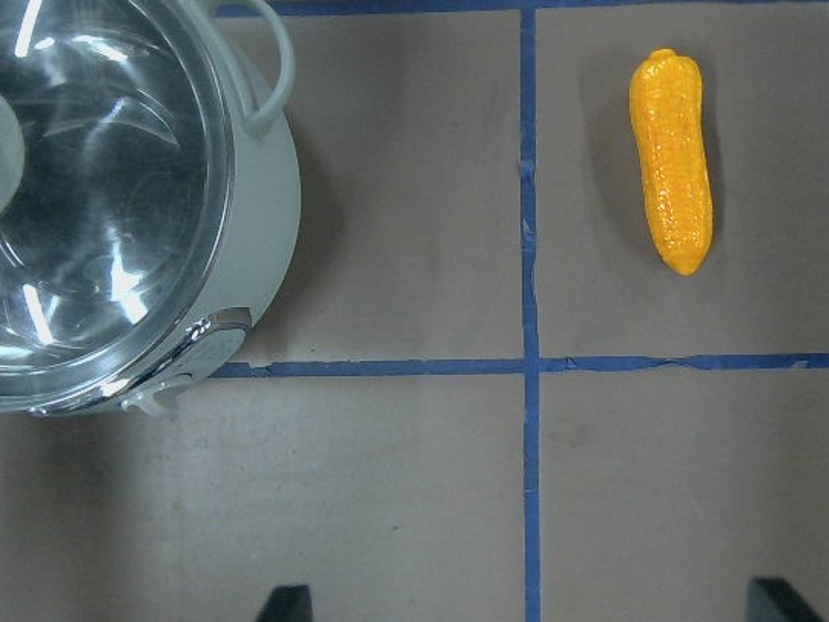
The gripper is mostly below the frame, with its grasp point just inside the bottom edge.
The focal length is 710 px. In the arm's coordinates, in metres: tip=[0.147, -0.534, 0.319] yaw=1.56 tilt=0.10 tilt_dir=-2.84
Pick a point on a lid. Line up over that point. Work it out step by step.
Lid: at (105, 140)
Spot straight below the gripper: (507, 429)
Error right in the picture ~ -0.218 m
Error up in the picture ~ 0.174 m
Picture right, in the arm's axes = (cos(yaw), sin(yaw)) = (cos(1.56), sin(1.56)) = (0.011, 1.000)
Picture up, in the arm's axes = (-sin(yaw), cos(yaw)) = (-1.000, 0.011)
Move = error right * picture right + error up * picture up = -0.218 * (0.011, 1.000) + 0.174 * (-1.000, 0.011) = (-0.176, -0.216) m
Target = tip + move = (0.147, -0.534) + (-0.176, -0.216) = (-0.029, -0.750) m
Distance to move = sqrt((-0.176)**2 + (-0.216)**2) = 0.279 m
Lined up to begin with (within 0.02 m)? 0.279 >= 0.02, so no
